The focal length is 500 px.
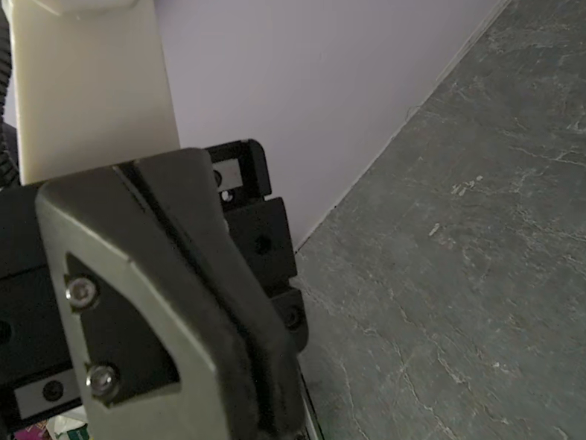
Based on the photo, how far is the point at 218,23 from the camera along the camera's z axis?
24.17 inches

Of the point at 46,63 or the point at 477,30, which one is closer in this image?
the point at 46,63

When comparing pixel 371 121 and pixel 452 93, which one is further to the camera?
pixel 371 121

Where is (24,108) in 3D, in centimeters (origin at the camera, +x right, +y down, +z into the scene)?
(-7.2, -2.8, 12.6)

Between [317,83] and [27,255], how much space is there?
1.963 feet

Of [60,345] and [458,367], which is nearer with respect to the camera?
[60,345]

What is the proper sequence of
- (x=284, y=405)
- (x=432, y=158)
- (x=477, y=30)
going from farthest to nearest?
(x=477, y=30) > (x=432, y=158) > (x=284, y=405)

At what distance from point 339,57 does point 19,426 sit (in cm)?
61.3

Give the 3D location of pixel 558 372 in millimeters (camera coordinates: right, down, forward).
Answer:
(203, 110, 423)

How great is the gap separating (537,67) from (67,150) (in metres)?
0.567

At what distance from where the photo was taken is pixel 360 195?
0.706 meters

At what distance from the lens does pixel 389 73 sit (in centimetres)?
70.4

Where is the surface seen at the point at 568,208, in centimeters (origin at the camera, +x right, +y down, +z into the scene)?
(23.9, -1.1, 47.7)

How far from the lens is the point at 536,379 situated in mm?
432

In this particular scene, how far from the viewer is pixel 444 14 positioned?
686 millimetres

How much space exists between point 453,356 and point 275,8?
0.425 meters

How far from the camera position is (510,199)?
20.68 inches

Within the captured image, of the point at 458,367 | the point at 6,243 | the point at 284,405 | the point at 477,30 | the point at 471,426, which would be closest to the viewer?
the point at 284,405

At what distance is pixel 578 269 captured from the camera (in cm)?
44.6

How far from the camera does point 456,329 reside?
50.6cm

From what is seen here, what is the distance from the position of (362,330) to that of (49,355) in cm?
48.7

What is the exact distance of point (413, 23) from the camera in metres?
0.681
